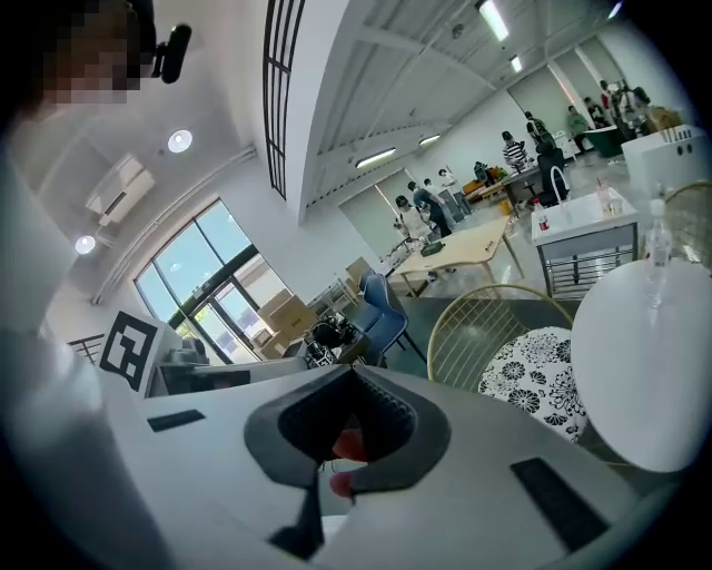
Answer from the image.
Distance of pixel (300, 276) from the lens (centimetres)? 402.2 centimetres
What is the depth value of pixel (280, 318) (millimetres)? 2496 millimetres
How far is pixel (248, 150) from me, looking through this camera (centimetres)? 302.7 centimetres
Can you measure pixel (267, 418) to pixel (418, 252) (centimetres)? 241.8 centimetres
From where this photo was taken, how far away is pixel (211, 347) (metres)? 3.328 metres
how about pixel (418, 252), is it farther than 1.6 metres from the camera yes
